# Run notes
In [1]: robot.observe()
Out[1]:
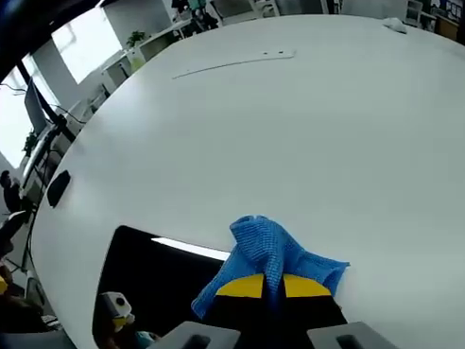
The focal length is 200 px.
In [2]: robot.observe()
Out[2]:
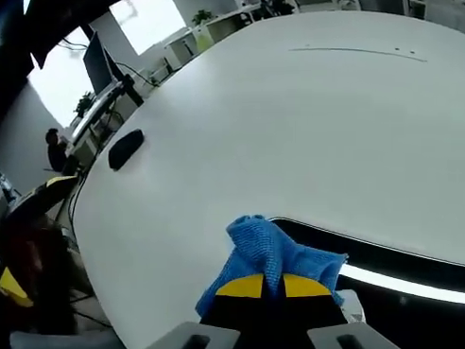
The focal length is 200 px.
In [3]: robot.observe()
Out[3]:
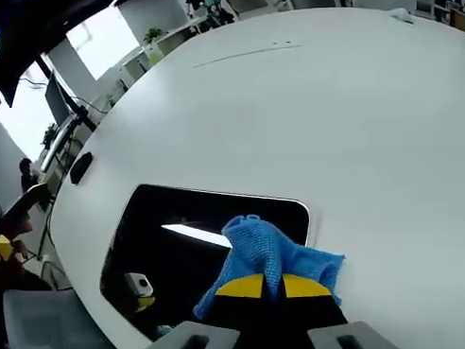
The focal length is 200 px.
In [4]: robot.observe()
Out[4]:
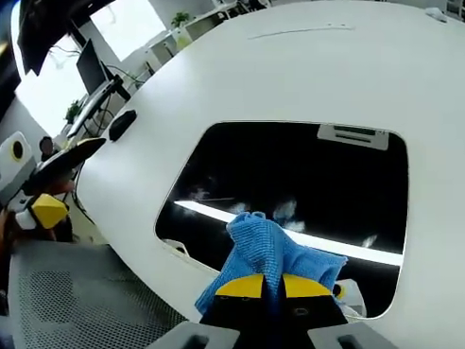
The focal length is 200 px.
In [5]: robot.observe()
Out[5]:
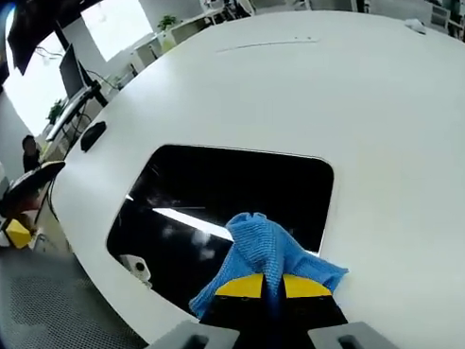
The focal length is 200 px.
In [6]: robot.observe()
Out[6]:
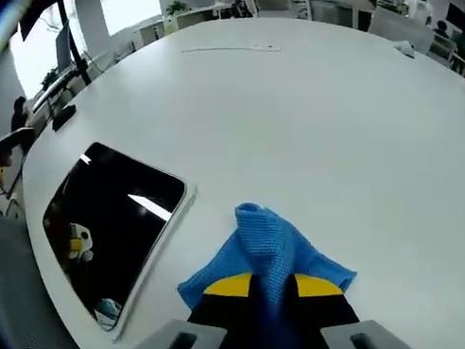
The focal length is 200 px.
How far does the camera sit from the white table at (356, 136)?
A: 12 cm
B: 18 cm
B
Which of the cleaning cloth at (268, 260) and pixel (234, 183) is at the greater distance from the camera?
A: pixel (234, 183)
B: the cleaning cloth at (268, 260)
A
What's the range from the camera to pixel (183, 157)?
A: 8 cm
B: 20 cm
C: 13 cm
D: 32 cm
B
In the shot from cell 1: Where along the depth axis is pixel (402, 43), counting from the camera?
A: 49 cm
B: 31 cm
B
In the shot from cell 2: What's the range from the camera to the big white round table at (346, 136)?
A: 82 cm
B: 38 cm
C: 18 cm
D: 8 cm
C
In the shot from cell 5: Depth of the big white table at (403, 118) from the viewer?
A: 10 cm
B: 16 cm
B
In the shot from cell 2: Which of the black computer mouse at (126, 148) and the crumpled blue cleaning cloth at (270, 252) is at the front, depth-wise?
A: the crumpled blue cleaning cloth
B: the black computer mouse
A
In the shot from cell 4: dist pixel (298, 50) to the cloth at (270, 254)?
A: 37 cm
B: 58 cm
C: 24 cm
A
